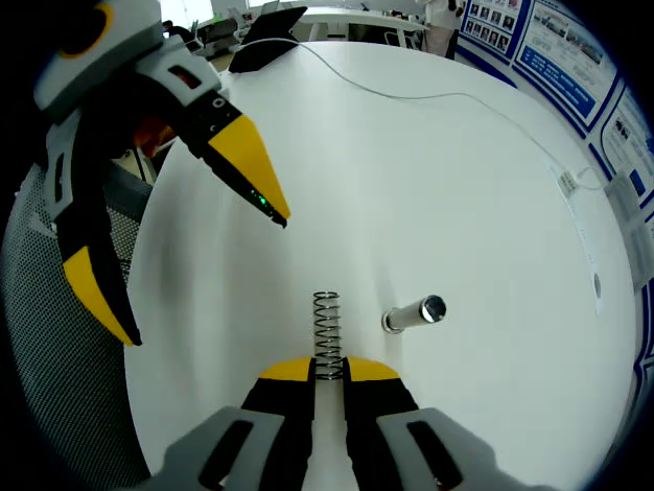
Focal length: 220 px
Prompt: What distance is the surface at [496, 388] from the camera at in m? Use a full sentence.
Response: In this image, the depth of the surface at [496, 388] is roughly 0.105 metres.

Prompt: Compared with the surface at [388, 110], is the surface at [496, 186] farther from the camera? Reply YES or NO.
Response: NO

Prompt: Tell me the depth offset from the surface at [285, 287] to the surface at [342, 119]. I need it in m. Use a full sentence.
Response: The camera's distance to the surface at [342, 119] is greater than its distance to the surface at [285, 287] by 0.074 metres.

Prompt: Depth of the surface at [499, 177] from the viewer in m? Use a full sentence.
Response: The estimated depth of the surface at [499, 177] from the camera is 0.190 metres.

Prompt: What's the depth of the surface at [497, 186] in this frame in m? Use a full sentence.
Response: From where the picture was taken, the surface at [497, 186] is about 0.183 metres away.

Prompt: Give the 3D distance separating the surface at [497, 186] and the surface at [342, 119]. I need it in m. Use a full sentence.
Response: A string stretched from the surface at [497, 186] to the surface at [342, 119] would measure 0.189 metres.

